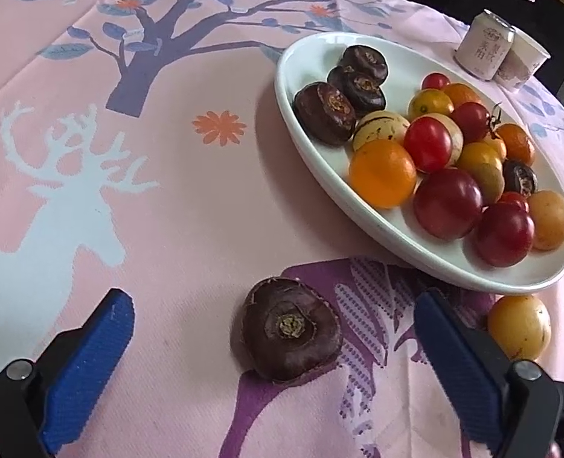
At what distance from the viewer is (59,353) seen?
0.08 m

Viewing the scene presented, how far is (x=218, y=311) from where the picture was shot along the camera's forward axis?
155 millimetres

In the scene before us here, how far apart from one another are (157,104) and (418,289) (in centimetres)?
19.3

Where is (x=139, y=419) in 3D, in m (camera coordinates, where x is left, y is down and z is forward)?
(0.052, 0.072, 0.118)

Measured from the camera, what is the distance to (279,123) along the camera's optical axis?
235 millimetres

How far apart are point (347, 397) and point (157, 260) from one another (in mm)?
103

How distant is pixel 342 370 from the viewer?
15.6 cm

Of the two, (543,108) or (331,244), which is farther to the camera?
(543,108)

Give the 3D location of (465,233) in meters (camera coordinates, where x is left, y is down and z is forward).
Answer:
(-0.106, 0.005, 0.197)

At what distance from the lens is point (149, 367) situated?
131mm

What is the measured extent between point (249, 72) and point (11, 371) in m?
0.25

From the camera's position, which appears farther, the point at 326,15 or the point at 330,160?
the point at 326,15

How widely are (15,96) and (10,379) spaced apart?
0.647ft

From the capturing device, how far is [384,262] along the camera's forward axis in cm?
19.6

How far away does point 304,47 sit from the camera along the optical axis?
249 mm

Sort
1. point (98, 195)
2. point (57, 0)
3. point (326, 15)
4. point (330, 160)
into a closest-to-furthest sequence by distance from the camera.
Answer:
point (98, 195) → point (330, 160) → point (57, 0) → point (326, 15)

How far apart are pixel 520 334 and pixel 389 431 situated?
86mm

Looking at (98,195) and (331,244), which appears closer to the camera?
(98,195)

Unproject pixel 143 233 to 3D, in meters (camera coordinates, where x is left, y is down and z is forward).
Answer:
(0.064, 0.003, 0.164)

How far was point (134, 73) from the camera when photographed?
23.0cm

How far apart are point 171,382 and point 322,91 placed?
0.18 metres

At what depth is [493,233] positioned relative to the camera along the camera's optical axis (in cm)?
18.9

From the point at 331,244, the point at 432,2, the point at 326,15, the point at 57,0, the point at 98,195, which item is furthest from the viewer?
the point at 432,2
